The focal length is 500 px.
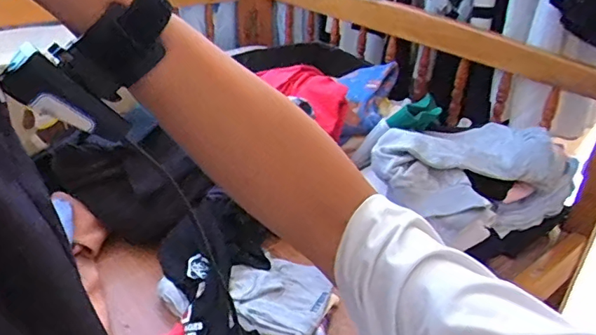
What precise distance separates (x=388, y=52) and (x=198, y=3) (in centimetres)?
63.0

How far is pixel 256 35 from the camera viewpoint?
1799mm

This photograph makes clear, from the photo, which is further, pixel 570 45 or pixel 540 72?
pixel 570 45

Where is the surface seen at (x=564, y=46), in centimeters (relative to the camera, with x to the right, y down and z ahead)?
(58.7, -26.7, 110.5)

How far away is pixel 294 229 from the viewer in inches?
13.26

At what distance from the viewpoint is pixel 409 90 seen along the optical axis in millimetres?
1424

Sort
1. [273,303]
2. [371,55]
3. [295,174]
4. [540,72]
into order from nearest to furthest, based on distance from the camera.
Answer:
[295,174] → [273,303] → [540,72] → [371,55]

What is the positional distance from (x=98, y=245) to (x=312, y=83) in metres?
0.51

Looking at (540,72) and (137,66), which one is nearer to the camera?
(137,66)

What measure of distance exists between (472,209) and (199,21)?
3.654 feet

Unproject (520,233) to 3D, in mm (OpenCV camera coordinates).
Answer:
(428, 127, 963)

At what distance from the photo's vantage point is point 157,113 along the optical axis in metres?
0.30

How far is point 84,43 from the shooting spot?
0.27 meters

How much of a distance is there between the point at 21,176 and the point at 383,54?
119.7 cm

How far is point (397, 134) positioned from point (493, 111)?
15.13 inches

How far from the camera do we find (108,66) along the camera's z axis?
0.28m

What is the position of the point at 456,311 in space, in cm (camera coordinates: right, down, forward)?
(8.6, 7.8, 27.2)

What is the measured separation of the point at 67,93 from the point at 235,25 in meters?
1.47

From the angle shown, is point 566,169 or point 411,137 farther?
point 566,169

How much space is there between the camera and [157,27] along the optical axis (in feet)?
0.89

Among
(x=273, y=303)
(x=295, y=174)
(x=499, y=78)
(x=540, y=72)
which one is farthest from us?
(x=499, y=78)

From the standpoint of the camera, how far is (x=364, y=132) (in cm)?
101.0

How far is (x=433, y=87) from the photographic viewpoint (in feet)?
4.21
